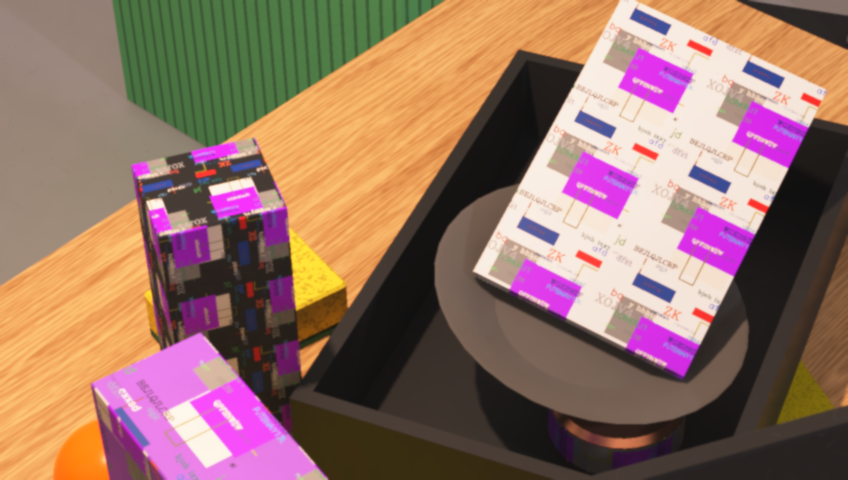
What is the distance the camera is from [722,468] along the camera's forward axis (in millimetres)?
534

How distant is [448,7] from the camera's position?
4.930ft

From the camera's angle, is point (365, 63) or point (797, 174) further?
point (365, 63)

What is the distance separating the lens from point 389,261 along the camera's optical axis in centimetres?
115.6

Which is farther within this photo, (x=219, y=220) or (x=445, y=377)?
(x=445, y=377)

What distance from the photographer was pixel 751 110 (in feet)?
3.787

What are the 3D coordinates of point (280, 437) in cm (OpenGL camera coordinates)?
(-6.1, -8.4, -76.6)

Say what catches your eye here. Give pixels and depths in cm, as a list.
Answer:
- box (223, 263): 100.4 cm

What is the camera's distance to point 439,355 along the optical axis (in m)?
1.193

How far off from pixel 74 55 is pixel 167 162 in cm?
176.9

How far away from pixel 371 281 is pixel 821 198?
1.159ft

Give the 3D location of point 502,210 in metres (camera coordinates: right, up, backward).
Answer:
(0.051, 0.019, -1.173)

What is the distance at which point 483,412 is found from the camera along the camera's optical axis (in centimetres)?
115.4

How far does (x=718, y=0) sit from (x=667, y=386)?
1.636 feet

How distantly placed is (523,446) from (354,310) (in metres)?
0.136

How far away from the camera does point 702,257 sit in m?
1.126

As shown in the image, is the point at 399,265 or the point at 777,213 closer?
the point at 399,265

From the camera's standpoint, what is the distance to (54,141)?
8.463 ft
